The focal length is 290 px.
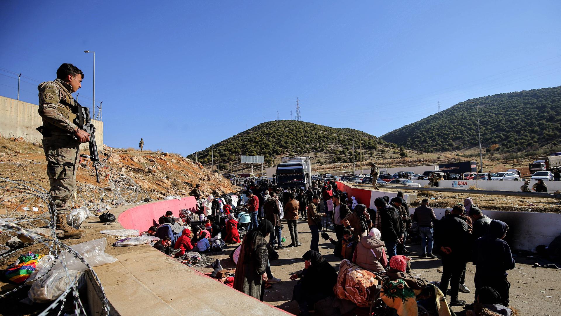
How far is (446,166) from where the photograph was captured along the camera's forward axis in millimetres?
46938

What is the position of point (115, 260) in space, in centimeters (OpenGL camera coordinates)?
(-204, -126, -362)

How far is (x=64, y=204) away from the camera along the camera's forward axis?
443 centimetres

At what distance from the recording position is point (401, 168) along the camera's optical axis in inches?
2112

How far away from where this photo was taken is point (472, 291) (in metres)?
5.50

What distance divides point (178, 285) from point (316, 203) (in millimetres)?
6504

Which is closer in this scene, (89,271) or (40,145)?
(89,271)

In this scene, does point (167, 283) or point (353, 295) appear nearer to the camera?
point (167, 283)

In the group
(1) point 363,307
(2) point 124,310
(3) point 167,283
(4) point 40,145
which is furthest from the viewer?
(4) point 40,145

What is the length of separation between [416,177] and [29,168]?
134 ft

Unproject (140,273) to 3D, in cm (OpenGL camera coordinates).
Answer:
(-150, -124, -316)

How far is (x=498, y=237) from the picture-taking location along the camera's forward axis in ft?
14.0

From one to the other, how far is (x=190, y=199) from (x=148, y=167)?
12.4 meters

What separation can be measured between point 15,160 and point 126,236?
13602mm

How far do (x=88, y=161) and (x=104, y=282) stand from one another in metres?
18.5

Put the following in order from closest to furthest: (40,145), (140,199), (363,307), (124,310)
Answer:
(124,310) < (363,307) < (140,199) < (40,145)

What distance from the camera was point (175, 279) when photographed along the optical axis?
291 centimetres

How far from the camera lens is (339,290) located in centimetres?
429

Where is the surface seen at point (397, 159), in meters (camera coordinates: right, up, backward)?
(27.74, -0.38, -69.38)

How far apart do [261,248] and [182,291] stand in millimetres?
2098

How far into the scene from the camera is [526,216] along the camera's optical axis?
8.05 m

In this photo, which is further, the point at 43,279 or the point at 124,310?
the point at 43,279

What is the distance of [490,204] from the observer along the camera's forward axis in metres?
13.0
